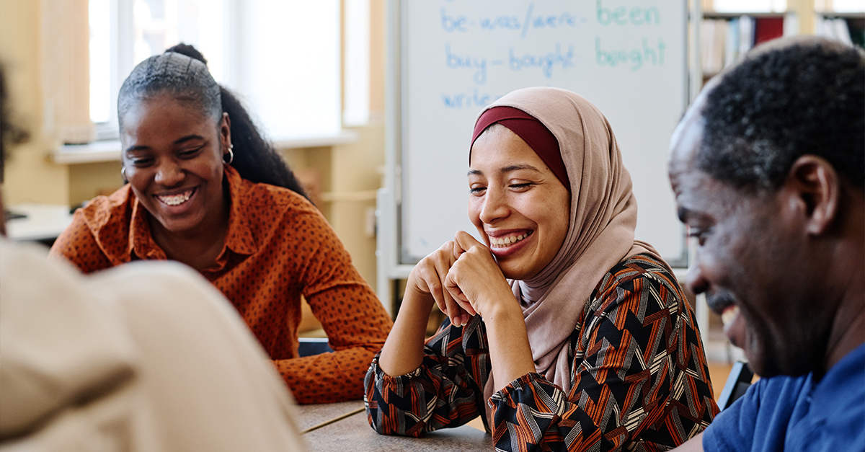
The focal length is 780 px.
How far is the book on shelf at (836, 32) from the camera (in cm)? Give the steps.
Edge pixels: (814, 29), (852, 41)
True size ≈ 23.5 cm
Size in pixels = √((852 - 814)² + (41 - 29)²) = 40 px
Distance = focal length × true size / size in pixels = 780 × 23.5 / 40 = 458.2 cm
